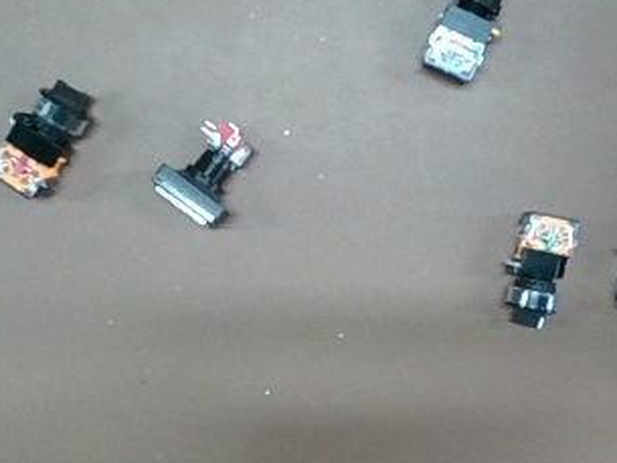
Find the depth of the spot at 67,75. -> Depth: 545 millimetres.
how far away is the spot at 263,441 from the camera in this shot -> I'd estimate 553 millimetres.
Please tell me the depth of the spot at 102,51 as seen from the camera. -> Roughly 543 millimetres from the viewpoint.
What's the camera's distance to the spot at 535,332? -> Close to 537 millimetres.
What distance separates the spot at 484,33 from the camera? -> Around 503 millimetres.
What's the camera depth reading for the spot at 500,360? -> I'd estimate 540 millimetres.
